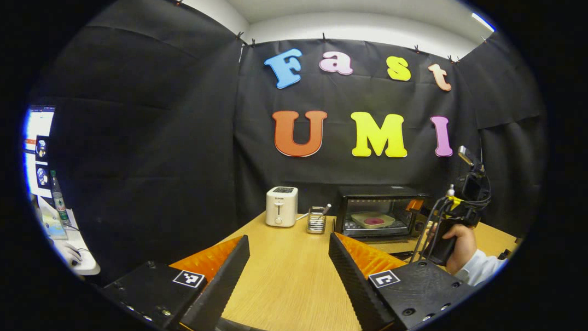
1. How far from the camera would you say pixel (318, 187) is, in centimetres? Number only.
95.1
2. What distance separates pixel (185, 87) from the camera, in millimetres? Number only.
630
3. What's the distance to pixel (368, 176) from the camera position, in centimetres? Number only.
89.6
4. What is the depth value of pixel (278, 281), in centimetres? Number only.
32.7
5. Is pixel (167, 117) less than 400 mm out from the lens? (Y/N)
N
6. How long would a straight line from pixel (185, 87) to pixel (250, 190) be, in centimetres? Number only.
76.1
